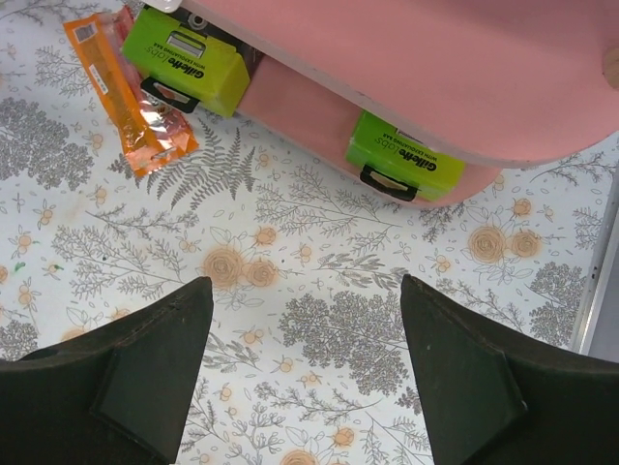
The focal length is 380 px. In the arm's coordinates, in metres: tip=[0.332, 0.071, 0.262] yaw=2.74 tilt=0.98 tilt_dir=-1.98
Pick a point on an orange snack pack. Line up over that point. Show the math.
Orange snack pack: pixel (156, 133)
Going straight down, the gripper lands at: (309, 281)
Offset right in the image ~ -0.160 m
Offset up in the image ~ 0.152 m
Image right, in the arm's axes = (cos(yaw), sin(yaw)) = (cos(2.74), sin(2.74)) = (-0.920, 0.391)
Image up, in the arm's axes = (-sin(yaw), cos(yaw)) = (-0.391, -0.920)
Move = offset right * image right + offset up * image up = -0.160 * (-0.920, 0.391) + 0.152 * (-0.391, -0.920) = (0.088, -0.202) m
Goal = tip + move = (0.332, 0.071) + (0.088, -0.202) = (0.420, -0.131) m
Distance to move = sqrt(0.088**2 + (-0.202)**2) = 0.220 m
Lined up before the move (within 0.02 m)? 0.220 >= 0.02, so no
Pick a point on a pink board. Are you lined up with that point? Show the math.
Pink board: pixel (497, 82)
Going straight down, the gripper lands at: (309, 281)
Offset right in the image ~ 0.107 m
Offset up in the image ~ 0.112 m
Image right, in the arm's axes = (cos(yaw), sin(yaw)) = (cos(2.74), sin(2.74)) = (-0.920, 0.391)
Image up, in the arm's axes = (-sin(yaw), cos(yaw)) = (-0.391, -0.920)
Move = offset right * image right + offset up * image up = 0.107 * (-0.920, 0.391) + 0.112 * (-0.391, -0.920) = (-0.142, -0.061) m
Goal = tip + move = (0.332, 0.071) + (-0.142, -0.061) = (0.190, 0.010) m
Distance to move = sqrt((-0.142)**2 + (-0.061)**2) = 0.155 m
Lined up (within 0.02 m)? 0.155 >= 0.02, so no
